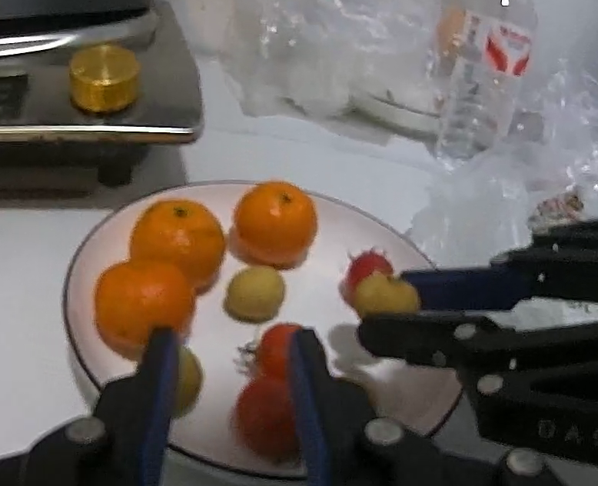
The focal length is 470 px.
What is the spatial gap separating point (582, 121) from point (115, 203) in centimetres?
40.0

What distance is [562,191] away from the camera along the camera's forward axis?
1.116ft

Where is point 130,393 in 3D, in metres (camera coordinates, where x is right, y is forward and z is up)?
(-0.034, 0.089, -0.031)

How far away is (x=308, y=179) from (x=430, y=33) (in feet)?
0.58

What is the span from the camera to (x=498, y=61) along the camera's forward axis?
371mm

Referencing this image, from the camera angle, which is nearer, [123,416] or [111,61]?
[123,416]

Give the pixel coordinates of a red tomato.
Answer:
(367, 264)

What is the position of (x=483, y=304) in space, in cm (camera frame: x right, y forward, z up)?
(7.5, 17.9, -2.5)

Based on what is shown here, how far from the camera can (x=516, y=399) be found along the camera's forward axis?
0.10 meters

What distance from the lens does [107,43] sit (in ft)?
1.02

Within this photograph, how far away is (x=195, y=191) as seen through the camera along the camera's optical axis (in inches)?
9.75

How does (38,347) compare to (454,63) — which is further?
(454,63)

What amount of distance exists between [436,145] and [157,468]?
1.503 feet

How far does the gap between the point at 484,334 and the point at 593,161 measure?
306 millimetres

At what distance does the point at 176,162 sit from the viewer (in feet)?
1.10

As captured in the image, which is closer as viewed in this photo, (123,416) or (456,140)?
(123,416)

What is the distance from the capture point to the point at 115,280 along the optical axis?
0.538 feet

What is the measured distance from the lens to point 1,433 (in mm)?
139
